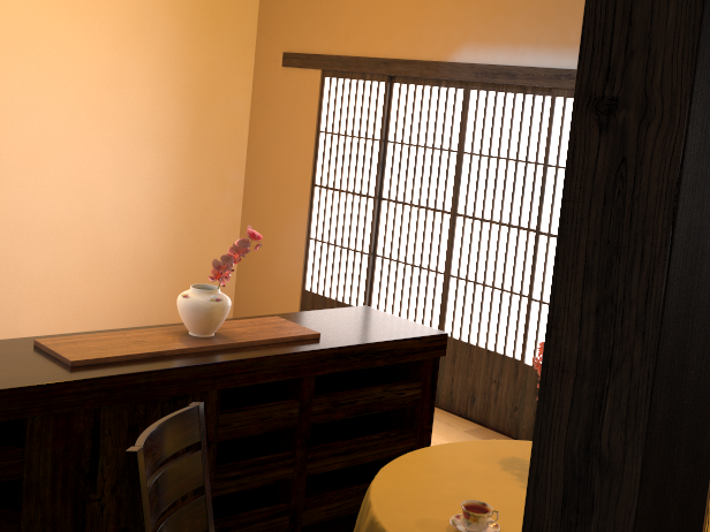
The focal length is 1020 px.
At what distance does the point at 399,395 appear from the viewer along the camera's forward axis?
3986 millimetres

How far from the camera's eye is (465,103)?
614cm

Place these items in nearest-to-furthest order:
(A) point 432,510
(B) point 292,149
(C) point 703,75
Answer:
(C) point 703,75, (A) point 432,510, (B) point 292,149

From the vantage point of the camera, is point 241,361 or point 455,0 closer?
point 241,361

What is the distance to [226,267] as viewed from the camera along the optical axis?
358cm

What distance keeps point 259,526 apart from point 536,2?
3391 millimetres

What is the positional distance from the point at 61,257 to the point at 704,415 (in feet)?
21.1

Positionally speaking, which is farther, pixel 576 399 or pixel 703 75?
pixel 576 399

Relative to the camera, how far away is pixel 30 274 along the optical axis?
266 inches

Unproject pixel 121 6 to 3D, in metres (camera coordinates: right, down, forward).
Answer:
(-1.58, -1.76, 6.79)

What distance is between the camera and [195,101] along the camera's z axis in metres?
7.33

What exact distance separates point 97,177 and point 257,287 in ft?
4.89

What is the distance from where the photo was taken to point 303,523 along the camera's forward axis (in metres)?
3.78

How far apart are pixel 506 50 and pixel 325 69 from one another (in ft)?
5.23

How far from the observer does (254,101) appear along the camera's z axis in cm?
763

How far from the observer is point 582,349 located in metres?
0.84

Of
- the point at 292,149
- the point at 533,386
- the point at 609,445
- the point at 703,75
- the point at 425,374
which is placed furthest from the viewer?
the point at 292,149

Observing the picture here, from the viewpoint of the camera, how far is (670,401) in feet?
2.67

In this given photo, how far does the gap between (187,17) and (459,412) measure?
3333 millimetres

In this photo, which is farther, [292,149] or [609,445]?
[292,149]

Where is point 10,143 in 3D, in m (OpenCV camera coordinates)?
(-2.21, -0.79, 6.48)

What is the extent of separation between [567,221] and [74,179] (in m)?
6.35

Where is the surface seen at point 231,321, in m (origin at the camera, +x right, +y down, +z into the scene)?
(-0.46, 0.21, 3.82)
